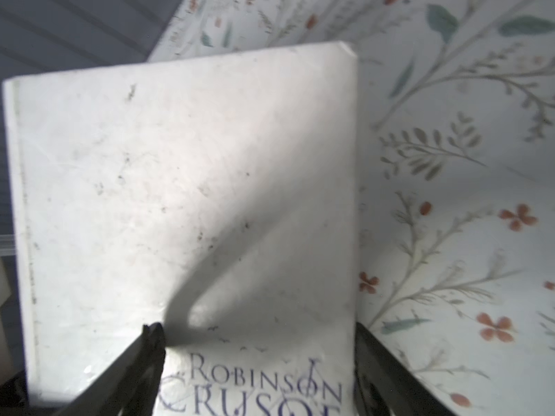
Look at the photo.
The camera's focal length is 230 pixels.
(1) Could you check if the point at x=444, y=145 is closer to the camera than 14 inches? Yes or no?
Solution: Yes.
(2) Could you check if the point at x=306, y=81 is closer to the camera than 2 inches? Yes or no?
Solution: No.
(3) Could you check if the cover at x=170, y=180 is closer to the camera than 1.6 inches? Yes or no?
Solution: No.
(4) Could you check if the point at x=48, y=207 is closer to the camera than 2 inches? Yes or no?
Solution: No.
